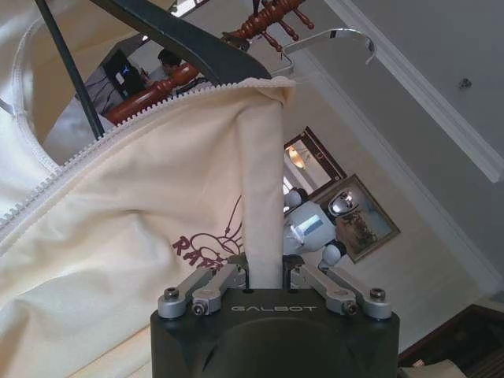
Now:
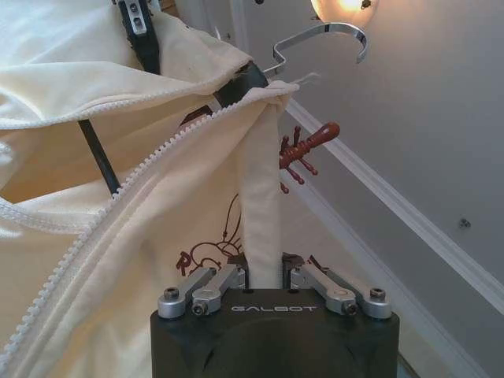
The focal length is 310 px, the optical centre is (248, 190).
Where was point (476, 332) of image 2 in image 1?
[453, 189]
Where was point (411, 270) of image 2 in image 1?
[404, 136]
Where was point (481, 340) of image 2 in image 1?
[457, 195]
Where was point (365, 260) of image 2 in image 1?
[359, 129]
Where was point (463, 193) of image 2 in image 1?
[471, 48]
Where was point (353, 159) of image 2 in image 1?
[356, 16]
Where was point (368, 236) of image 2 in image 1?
[365, 105]
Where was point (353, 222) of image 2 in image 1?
[351, 90]
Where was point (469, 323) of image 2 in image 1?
[450, 181]
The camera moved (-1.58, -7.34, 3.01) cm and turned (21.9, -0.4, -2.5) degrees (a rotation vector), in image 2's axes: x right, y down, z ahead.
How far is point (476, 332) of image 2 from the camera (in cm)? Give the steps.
Same point in image 1: (453, 189)
Lens distortion: small
Corrected for the turn = (453, 189) rotated by (-21.9, 0.4, 2.5) degrees = (470, 324)
Shift in y = 324 - 332 = -8 px, too small to triangulate
Depth by eye ~ 265.7 cm
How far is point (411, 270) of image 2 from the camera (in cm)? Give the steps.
Same point in image 1: (404, 136)
Lens distortion: small
Corrected for the turn = (404, 136) rotated by (-21.9, 0.4, 2.5) degrees = (408, 263)
Shift in y = 263 - 270 = -7 px, too small to triangulate
Depth by eye ~ 305.1 cm
